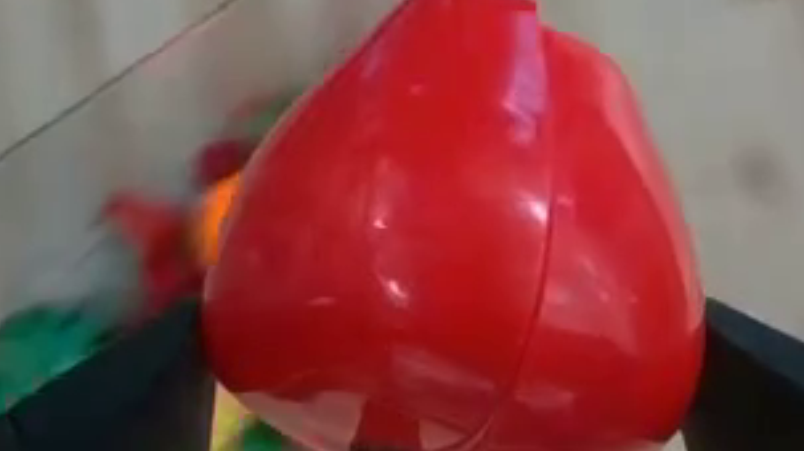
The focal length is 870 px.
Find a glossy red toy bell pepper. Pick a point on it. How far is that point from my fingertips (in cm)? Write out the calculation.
Where the fingertips would meet: at (466, 334), depth ~ 10.9 cm
Glossy red toy bell pepper: at (452, 287), depth ~ 8.0 cm
Ahead = object depth - fingertip depth = 8.0 - 10.9 = -2.9 cm
Right of the fingertips ~ -0.4 cm
Down from the fingertips ~ -0.9 cm
Straight-line distance = sqrt(ahead**2 + right**2 + down**2) = sqrt((-2.9)**2 + (-0.4)**2 + (-0.9)**2) = 3.1 cm
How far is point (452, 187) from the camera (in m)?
0.08
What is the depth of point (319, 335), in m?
0.08
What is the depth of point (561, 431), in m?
0.08
